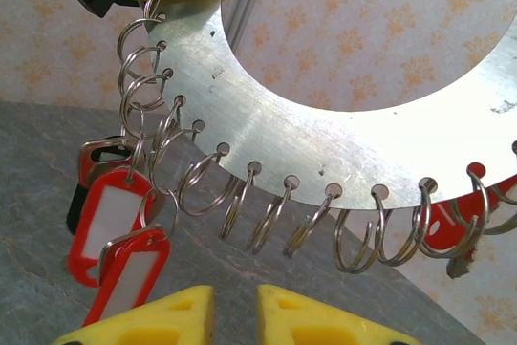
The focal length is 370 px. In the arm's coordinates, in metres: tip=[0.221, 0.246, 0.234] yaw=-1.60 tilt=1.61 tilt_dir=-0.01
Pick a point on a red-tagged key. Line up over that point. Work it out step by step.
Red-tagged key: at (131, 274)
Where the gripper would land: below the image
Gap right in the image ≈ -0.028 m
Gap up in the image ≈ 0.041 m
Image right, in the arm's axes = (cos(yaw), sin(yaw)) = (cos(-1.60), sin(-1.60)) = (-0.029, -1.000)
Image up, in the arm's axes = (-sin(yaw), cos(yaw)) = (1.000, -0.029)
Move = gap right × image right + gap up × image up = -0.028 × (-0.029, -1.000) + 0.041 × (1.000, -0.029) = (0.042, 0.027) m
New position = tip + move = (0.221, 0.246) + (0.042, 0.027) = (0.263, 0.273) m
Distance to move = √(0.042² + 0.027²) = 0.050 m
Already lined up (within 0.02 m)? 0.050 ≥ 0.02, so no
